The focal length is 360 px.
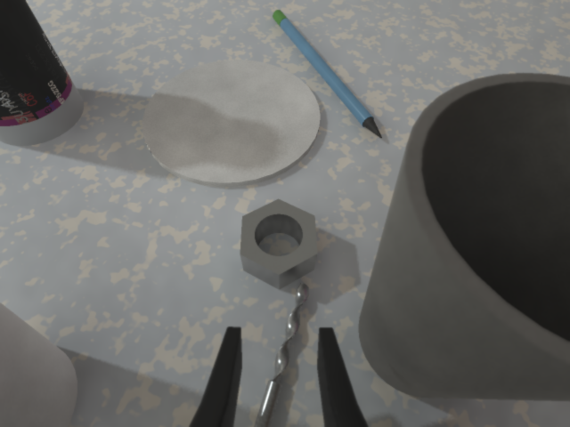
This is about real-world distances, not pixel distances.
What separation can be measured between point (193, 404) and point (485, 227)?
0.396 ft

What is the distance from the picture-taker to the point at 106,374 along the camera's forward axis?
0.450 feet

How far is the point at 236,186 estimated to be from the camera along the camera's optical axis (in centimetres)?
18.6

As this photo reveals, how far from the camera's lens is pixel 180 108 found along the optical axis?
0.212 meters

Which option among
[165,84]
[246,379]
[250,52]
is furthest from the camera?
[250,52]

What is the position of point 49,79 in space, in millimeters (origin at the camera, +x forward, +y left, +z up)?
(186, 123, 70)

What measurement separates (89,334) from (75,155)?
0.104 m

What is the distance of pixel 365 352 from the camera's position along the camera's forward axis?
0.138 metres

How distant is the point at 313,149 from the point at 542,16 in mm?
235

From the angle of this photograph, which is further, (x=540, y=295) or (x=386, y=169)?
(x=386, y=169)

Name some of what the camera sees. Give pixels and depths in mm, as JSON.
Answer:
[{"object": "pen", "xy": [327, 74], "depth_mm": 227}, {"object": "cup", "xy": [498, 231], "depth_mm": 115}, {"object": "nut", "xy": [278, 223], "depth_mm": 164}]

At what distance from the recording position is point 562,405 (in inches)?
5.24

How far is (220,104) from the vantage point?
8.45 inches

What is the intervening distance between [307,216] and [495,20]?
0.245m

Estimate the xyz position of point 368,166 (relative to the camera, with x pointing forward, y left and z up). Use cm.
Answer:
(19.5, -4.6, 2.6)

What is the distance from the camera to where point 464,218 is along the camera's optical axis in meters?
0.116

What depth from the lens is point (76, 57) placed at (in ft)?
0.804

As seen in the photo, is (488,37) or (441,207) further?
(488,37)
